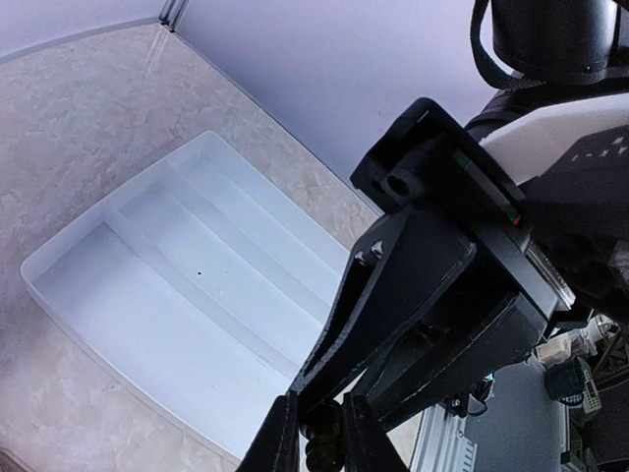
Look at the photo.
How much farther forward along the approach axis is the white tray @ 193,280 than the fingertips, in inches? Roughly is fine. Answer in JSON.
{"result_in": 8}
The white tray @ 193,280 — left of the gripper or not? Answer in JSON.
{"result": true}
